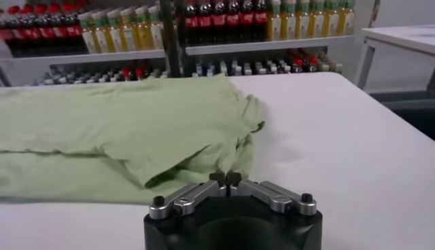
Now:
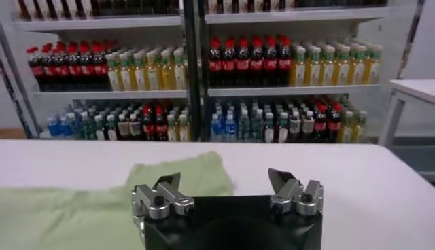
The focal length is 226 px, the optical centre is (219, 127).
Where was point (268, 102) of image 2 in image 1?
[248, 61]
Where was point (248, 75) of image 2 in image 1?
[225, 31]
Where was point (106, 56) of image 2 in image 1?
[78, 16]
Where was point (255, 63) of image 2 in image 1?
[231, 18]
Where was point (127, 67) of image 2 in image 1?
[102, 27]
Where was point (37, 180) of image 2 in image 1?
[11, 113]
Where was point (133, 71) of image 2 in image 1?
[108, 32]
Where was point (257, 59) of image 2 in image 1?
[233, 13]
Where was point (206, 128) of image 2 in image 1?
hidden
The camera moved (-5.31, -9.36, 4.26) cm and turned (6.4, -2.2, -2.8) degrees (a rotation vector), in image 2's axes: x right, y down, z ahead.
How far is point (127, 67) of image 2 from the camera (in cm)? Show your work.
In image 1: (102, 27)
Lens distortion: small
Without the rotation = (102, 27) rotated by (-6.4, 2.2, 2.8) degrees = (122, 52)
Shift in y = 52 - 67 = -15 px
Pixels from centre = 52 - 127 = -75 px
Depth = (focal length * move down - pixels from centre * move ahead) / shift = (226 * (-9.36) - (-75) * 4.26) / (-15) = (-2115.36 - (-319.5)) / (-15) = -1795.86 / (-15) = 119.7 cm
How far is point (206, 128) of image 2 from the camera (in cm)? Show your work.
In image 1: hidden, so can't triangulate
Depth ~ 124.7 cm
